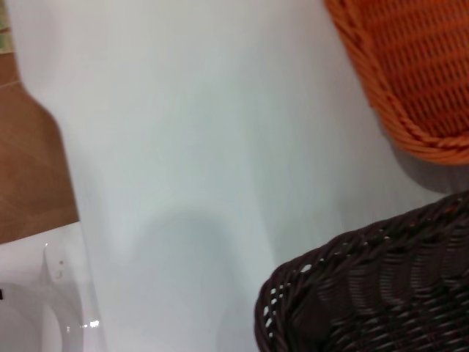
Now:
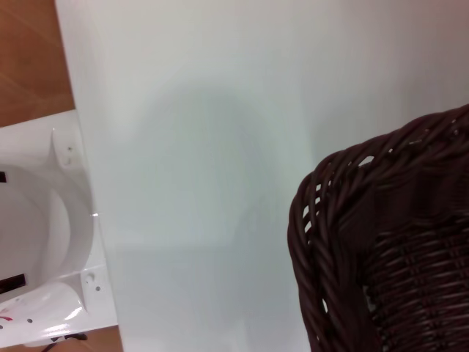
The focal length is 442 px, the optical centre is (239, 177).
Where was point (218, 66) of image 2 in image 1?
[195, 193]
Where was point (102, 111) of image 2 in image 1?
[103, 235]
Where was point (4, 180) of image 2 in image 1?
[2, 298]
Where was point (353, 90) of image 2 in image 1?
[300, 206]
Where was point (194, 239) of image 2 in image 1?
[181, 338]
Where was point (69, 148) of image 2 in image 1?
[61, 262]
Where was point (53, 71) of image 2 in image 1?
[44, 189]
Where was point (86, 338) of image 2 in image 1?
out of view
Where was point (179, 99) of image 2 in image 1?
[164, 221]
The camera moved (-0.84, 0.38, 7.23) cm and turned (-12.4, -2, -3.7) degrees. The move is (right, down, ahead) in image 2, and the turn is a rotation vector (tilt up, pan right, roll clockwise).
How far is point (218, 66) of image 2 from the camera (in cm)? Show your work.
Match in image 1: (195, 193)
Lens distortion: small
Without the rotation = (195, 193) rotated by (12.4, 2, 3.7) degrees = (212, 94)
Disparity in y = 94 - 66 = 28 px
Pixels from centre = 94 - 177 = -83 px
Depth = (focal length * move down - pixels from centre * move ahead) / disparity = (442 * 0.38 - (-83) * 7.23) / 28 = (167.96 - (-600.09)) / 28 = 768.05 / 28 = 27.4 cm
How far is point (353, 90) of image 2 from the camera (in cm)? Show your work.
Match in image 1: (300, 206)
Lens distortion: small
Without the rotation = (300, 206) rotated by (12.4, 2, 3.7) degrees = (318, 114)
Disparity in x = 318 - 353 = -35 px
Pixels from centre = 318 - 239 = 79 px
Depth = (focal length * move right - pixels from centre * move ahead) / disparity = (442 * (-0.84) - 79 * 7.23) / (-35) = (-371.28 - 571.17) / (-35) = -942.45 / (-35) = 26.9 cm
